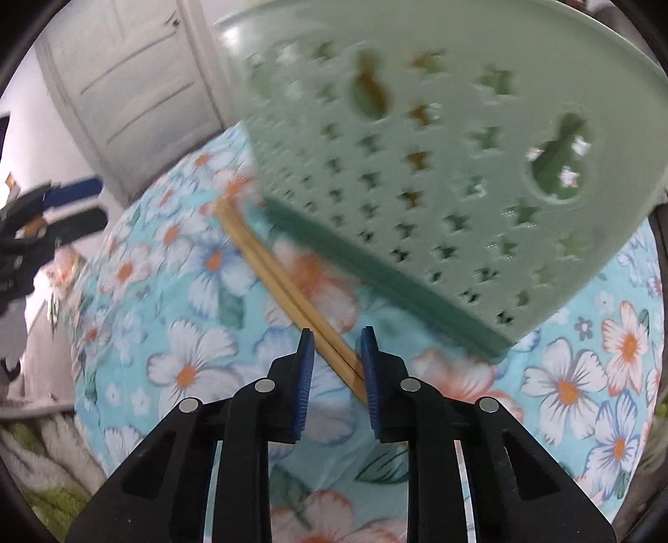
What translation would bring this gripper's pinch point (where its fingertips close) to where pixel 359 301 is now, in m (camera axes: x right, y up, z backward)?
(0.010, 0.020, -0.029)

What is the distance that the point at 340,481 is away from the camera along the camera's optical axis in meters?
0.110

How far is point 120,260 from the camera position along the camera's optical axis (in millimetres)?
215

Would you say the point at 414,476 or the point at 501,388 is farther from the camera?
the point at 501,388

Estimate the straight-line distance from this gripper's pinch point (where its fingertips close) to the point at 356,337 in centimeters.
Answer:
2.1

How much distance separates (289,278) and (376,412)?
0.110 m

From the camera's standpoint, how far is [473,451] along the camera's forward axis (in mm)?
59

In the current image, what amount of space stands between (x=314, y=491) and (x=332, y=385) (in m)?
0.068

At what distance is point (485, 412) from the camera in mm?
65

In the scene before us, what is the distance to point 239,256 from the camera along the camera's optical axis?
0.187 m

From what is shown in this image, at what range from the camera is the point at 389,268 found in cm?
13.6

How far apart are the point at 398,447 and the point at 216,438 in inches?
3.87

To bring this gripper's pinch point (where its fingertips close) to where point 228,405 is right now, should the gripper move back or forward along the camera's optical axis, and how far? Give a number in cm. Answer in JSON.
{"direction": "back", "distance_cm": 5.8}

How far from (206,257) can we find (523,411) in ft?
0.848

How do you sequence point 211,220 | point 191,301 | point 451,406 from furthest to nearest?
point 211,220
point 191,301
point 451,406

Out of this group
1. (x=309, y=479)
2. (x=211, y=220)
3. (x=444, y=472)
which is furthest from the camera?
(x=211, y=220)

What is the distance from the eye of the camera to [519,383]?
0.409 feet

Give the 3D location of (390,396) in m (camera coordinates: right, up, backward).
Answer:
(0.017, -0.042, -0.081)

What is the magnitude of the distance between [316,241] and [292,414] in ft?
0.382

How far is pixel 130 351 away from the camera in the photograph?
16.1cm

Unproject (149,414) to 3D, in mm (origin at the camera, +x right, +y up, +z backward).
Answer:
(-146, -107, -133)

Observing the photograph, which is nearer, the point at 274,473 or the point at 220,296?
the point at 274,473

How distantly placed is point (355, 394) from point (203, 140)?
5.936ft

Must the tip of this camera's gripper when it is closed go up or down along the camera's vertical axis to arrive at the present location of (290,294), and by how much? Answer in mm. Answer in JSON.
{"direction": "up", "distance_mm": 24}

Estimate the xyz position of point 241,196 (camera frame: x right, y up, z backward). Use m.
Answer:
(-0.090, 0.070, -0.213)

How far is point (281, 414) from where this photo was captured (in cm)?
7.0

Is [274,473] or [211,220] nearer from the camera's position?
[274,473]
